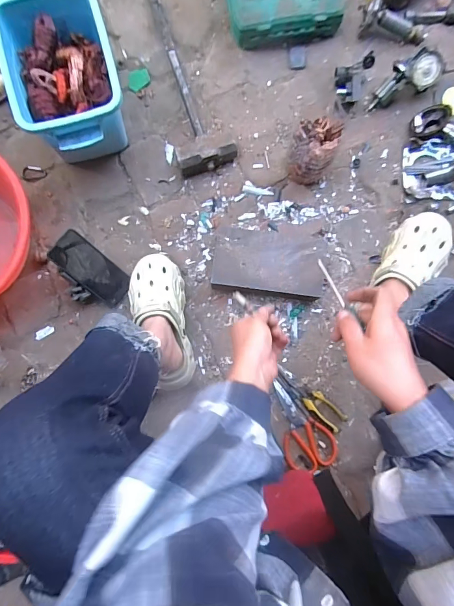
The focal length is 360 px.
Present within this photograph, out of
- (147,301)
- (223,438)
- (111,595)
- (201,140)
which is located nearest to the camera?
(111,595)

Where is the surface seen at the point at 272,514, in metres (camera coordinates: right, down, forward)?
(0.076, 0.355, 0.583)

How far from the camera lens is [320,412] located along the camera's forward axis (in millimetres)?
739

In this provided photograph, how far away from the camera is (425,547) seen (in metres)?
0.311

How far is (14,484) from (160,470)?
0.339 ft

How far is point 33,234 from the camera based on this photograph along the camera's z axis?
31.10 inches

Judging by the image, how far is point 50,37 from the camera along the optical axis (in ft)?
2.306

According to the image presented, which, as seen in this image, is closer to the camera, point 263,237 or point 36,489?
point 36,489

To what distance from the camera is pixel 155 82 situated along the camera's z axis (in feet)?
2.714

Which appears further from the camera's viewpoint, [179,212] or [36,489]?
[179,212]

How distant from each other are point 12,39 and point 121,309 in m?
0.520

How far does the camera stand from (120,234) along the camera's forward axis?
0.791 m

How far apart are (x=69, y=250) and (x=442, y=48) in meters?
0.884

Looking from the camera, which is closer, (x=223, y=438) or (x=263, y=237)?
(x=223, y=438)

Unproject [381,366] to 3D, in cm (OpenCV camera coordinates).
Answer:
(14.5, 6.1, 33.8)

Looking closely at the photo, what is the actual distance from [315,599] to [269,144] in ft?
2.581

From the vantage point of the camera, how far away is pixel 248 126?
2.687 feet

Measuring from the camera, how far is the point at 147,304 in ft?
2.254

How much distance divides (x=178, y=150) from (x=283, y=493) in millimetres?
684

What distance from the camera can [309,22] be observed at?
0.790 metres

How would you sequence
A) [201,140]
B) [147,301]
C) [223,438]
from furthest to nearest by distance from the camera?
[201,140]
[147,301]
[223,438]

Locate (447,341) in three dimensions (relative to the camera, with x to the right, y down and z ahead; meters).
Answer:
(0.274, 0.049, 0.451)

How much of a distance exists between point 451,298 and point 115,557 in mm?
508
